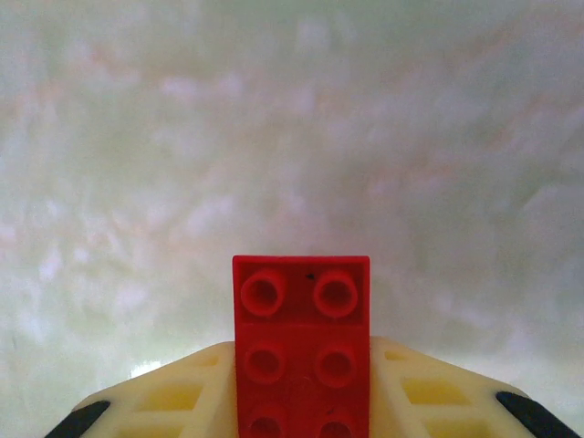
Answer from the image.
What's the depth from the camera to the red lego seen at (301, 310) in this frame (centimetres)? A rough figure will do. Roughly 8 centimetres.
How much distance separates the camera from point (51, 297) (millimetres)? 151 millimetres from the camera.
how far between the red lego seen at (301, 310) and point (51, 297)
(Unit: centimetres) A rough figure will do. I'd say 13 centimetres.
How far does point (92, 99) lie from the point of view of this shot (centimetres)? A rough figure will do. 15 centimetres.
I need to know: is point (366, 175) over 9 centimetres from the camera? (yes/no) Yes
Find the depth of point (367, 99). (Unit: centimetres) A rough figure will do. Looks like 14 centimetres.
